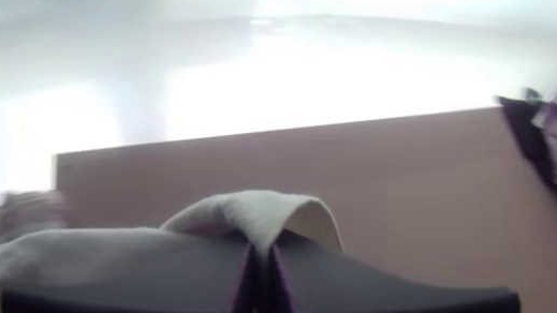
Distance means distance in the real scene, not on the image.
Q1. From the spot at (x=551, y=145), how far is the spot at (x=353, y=188)?
A1. approximately 0.482 m

Q2. Quick one: depth of the spot at (x=353, y=188)?
A2. approximately 0.557 m

Q3. From the camera's point of view, which is nearer: the spot at (x=235, y=83) or the spot at (x=360, y=95)?
A3. the spot at (x=235, y=83)

